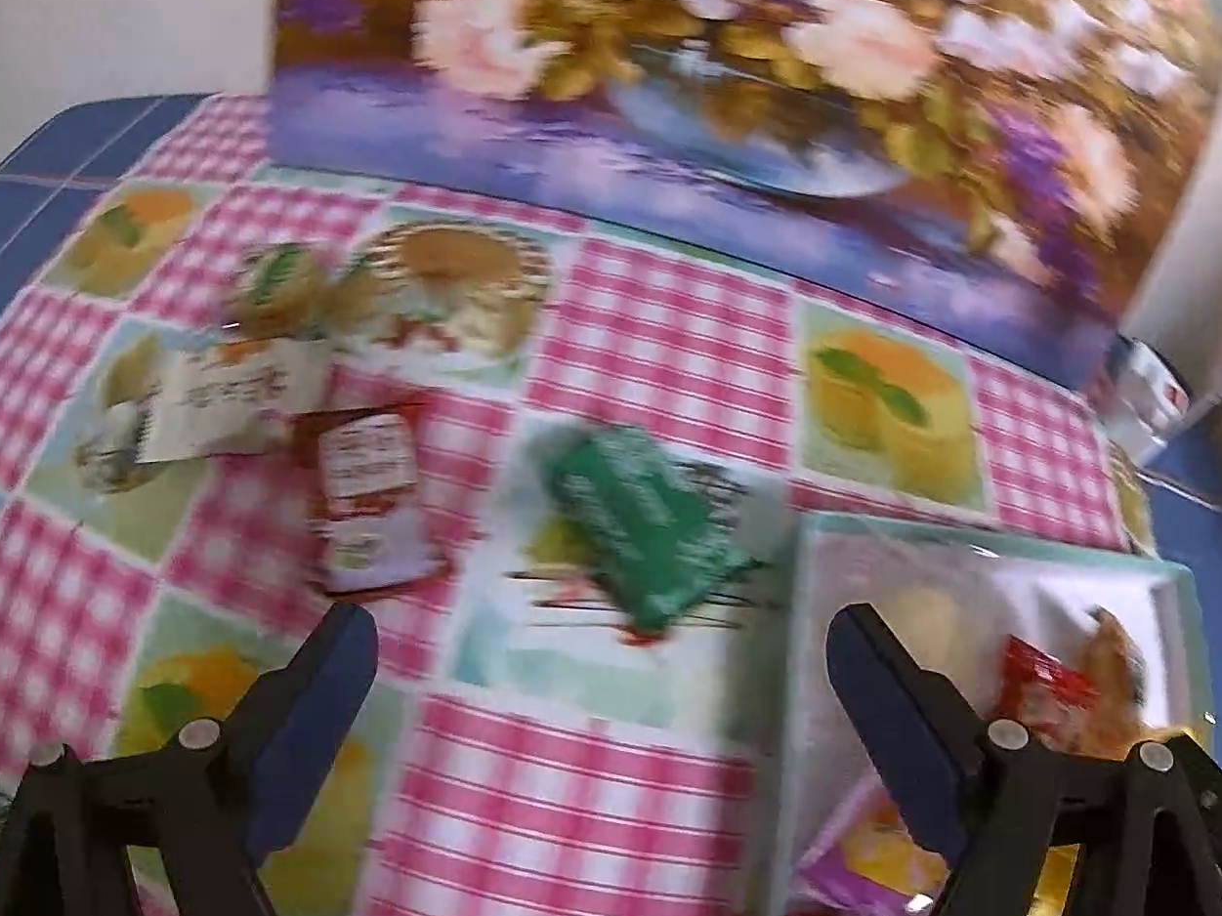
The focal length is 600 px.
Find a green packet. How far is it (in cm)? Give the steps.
Pixel: (651, 526)
Edge pixels: (577, 439), (699, 605)
Size in pixels = sqrt((699 - 577)**2 + (605 - 439)**2) = 206 px
Physical size ~ 7.5 cm
Depth = focal length * physical size / size in pixels = 600 * 7.5 / 206 = 21.8 cm
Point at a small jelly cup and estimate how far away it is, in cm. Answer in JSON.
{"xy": [273, 283], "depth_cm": 25.1}
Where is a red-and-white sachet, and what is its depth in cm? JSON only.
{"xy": [367, 497], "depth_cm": 20.0}
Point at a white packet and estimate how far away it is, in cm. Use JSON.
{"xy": [230, 399], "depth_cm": 22.0}
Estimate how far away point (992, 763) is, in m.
0.062
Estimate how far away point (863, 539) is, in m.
0.211
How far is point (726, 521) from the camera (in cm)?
24.1
